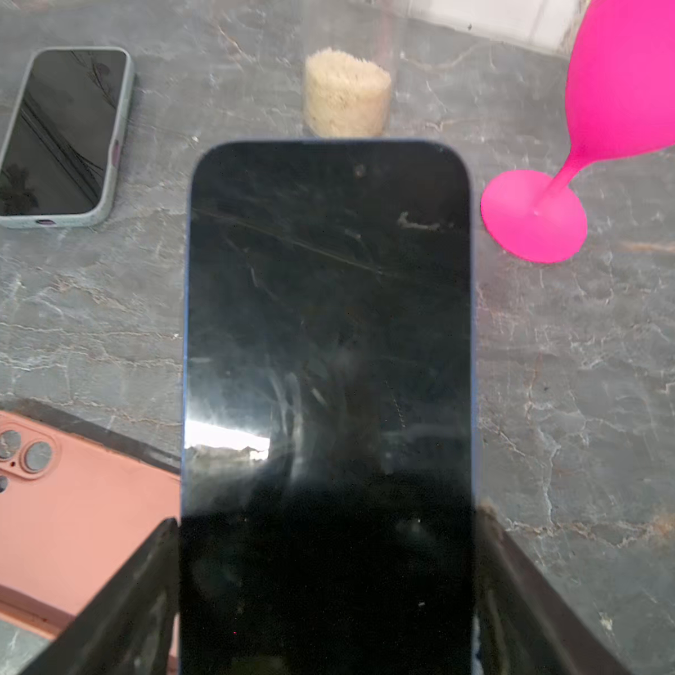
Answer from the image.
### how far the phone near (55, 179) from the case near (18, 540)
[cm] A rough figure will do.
~20 cm.

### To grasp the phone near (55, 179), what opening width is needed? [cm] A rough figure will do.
~8 cm.

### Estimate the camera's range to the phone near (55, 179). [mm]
~252 mm.

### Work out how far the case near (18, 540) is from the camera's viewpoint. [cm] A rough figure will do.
~19 cm.

